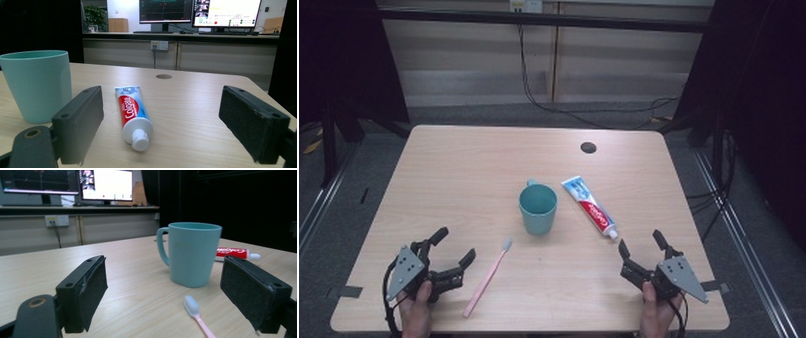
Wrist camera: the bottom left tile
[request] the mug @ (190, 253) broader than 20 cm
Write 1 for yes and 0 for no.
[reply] 0
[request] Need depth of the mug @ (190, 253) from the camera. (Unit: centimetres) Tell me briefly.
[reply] Close to 23.4 cm.
